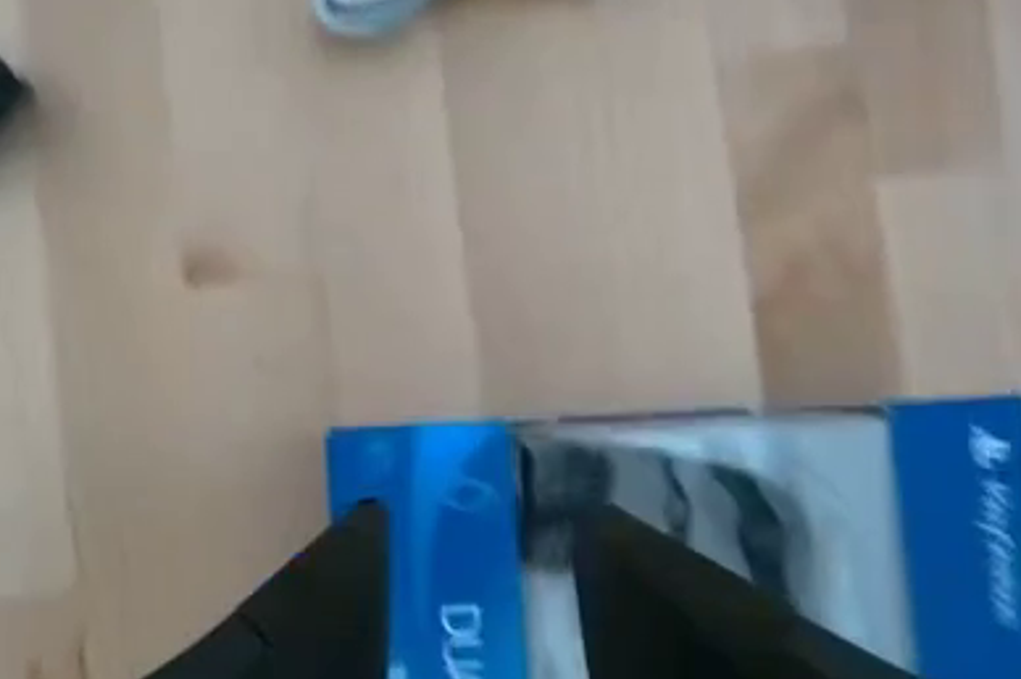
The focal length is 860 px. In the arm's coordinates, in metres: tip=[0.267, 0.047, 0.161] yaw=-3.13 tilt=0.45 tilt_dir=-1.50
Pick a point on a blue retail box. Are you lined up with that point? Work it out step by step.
Blue retail box: pixel (859, 503)
Spot straight below the gripper: (458, 511)
Gap right in the picture ≈ 0.100 m
Gap up in the picture ≈ 0.001 m
Picture right, in the arm's axes = (cos(yaw), sin(yaw)) = (cos(-3.13), sin(-3.13)) = (-1.000, -0.012)
Picture up, in the arm's axes = (-sin(yaw), cos(yaw)) = (0.012, -1.000)
Move = gap right × picture right + gap up × picture up = 0.100 × (-1.000, -0.012) + 0.001 × (0.012, -1.000) = (-0.100, -0.002) m
Target = tip + move = (0.267, 0.047) + (-0.100, -0.002) = (0.167, 0.045) m
Distance to move = √((-0.100)² + (-0.002)²) = 0.100 m
Lined up (within 0.02 m)? 0.100 ≥ 0.02, so no
